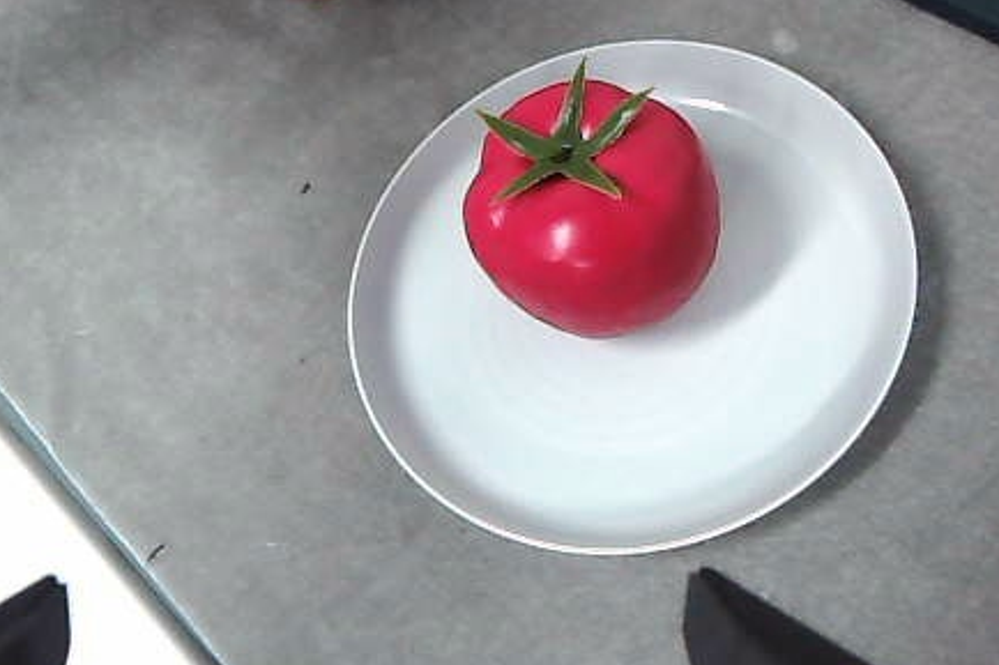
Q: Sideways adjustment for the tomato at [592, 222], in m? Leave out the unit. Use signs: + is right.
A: 0.062
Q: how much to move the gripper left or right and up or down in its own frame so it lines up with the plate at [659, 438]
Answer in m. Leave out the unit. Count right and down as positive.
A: [0.091, 0.075]
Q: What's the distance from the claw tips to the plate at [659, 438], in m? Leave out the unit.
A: 0.233
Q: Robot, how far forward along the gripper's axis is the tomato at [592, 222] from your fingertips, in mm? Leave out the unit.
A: 193
